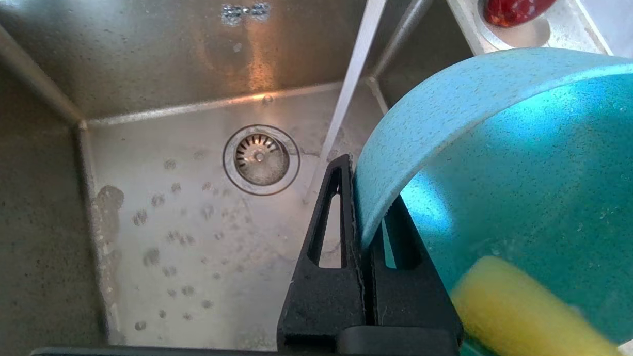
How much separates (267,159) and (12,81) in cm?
32.1

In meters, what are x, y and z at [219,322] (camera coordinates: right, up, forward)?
(-0.132, -0.198, 0.458)

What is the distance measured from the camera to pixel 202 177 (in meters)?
0.521

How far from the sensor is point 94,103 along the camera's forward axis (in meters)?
0.440

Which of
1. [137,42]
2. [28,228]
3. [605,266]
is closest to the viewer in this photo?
[605,266]

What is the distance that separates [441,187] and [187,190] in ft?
1.393

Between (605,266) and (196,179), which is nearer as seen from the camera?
(605,266)

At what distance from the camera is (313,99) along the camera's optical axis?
59.5 cm

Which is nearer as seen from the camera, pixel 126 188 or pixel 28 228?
pixel 28 228

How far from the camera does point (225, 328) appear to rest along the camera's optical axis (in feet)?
1.499

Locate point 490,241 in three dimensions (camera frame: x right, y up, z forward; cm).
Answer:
(9.6, -3.5, 18.3)

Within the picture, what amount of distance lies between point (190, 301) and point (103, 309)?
0.334ft

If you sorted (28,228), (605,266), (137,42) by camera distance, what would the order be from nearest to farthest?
(605,266) < (28,228) < (137,42)

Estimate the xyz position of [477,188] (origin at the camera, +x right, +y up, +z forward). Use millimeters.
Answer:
(84, -5, 173)

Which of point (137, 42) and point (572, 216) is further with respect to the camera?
point (137, 42)

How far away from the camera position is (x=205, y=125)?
53.3 cm

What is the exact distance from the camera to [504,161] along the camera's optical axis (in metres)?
0.164

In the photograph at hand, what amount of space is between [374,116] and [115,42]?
416mm

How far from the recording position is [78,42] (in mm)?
355

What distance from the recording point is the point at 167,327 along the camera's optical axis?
44.0cm

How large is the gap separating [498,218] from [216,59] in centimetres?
40.6

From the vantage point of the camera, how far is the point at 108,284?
0.428 meters

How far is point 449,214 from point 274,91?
443 mm
